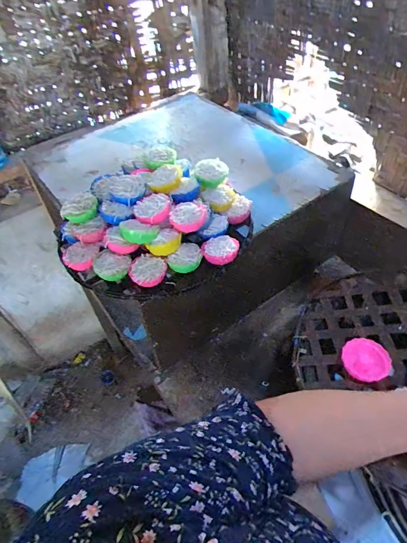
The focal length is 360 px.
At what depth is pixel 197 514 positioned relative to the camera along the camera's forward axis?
8.53 inches

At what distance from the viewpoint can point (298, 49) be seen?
1.006 meters

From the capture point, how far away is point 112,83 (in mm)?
1174

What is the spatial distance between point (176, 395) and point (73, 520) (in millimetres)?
565

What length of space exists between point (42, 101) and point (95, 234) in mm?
709

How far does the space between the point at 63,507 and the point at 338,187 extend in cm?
71.3

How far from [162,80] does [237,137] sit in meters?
0.524

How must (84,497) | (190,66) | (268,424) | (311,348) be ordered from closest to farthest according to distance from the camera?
(84,497), (268,424), (311,348), (190,66)

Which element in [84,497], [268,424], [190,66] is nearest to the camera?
[84,497]

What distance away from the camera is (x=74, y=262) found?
0.611 metres

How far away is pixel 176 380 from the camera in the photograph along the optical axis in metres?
0.736

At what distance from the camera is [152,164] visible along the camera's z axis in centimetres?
65.5

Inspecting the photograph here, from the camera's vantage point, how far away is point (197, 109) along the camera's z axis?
1.009 m

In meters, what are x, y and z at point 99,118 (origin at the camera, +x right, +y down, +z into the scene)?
(-0.342, -0.503, 1.191)

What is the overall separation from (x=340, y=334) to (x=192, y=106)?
77.9 centimetres

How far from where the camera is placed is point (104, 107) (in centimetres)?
119.5

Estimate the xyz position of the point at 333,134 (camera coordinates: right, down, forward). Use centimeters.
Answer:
(40.0, -42.1, 111.1)

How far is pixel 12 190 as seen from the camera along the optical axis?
118.6cm

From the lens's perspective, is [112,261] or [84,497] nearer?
[84,497]

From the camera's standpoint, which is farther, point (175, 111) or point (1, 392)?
point (1, 392)

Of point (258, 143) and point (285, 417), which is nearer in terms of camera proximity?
point (285, 417)

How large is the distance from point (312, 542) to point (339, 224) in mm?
572

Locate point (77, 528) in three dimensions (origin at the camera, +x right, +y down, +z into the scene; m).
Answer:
(-0.063, 0.129, 0.182)
